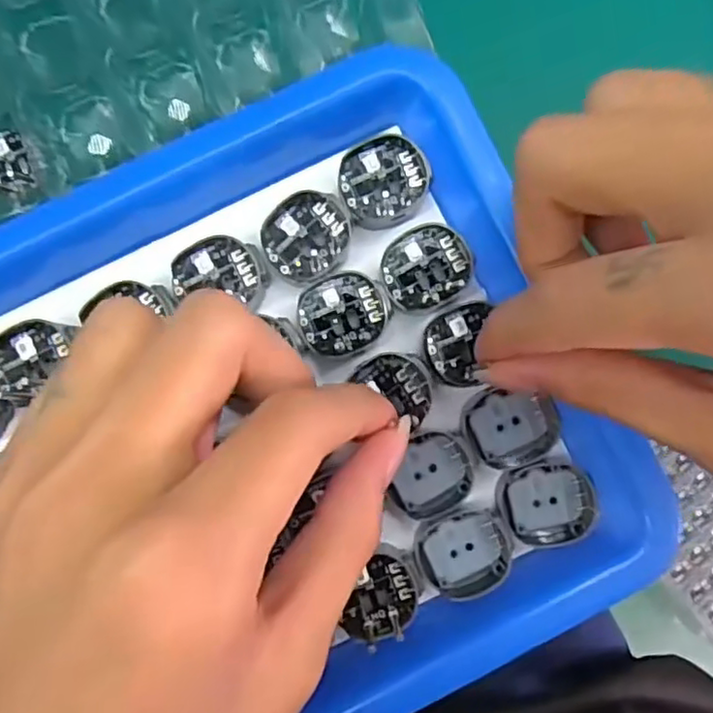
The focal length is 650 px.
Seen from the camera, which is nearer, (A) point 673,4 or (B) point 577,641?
(A) point 673,4

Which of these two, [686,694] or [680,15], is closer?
[680,15]

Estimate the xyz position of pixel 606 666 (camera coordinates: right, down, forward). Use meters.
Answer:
(0.119, 0.147, 0.309)

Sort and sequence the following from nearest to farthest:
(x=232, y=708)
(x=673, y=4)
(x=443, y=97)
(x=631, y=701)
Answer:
1. (x=232, y=708)
2. (x=443, y=97)
3. (x=673, y=4)
4. (x=631, y=701)

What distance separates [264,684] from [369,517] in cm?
4.4

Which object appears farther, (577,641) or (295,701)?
(577,641)

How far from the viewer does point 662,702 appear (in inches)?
12.23

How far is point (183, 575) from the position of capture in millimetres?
107

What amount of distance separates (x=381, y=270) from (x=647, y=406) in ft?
0.29

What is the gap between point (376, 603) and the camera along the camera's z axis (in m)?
0.20

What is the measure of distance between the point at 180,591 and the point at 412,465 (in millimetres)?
107

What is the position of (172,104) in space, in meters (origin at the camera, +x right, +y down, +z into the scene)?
(-0.068, -0.094, 0.244)

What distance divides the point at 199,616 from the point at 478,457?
4.58 inches

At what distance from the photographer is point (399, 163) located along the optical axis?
0.675ft

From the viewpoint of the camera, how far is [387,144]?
8.10 inches

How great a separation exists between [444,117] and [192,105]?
0.336ft

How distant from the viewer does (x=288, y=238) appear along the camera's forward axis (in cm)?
20.5

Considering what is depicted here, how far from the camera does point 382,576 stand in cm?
20.0

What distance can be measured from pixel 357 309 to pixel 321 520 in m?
0.07

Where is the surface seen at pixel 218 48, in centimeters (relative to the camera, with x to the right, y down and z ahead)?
(-5.0, -11.2, 23.9)

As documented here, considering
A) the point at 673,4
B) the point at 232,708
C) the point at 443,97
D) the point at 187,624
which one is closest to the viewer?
the point at 187,624

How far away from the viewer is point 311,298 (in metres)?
0.20

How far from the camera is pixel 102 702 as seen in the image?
0.355 ft
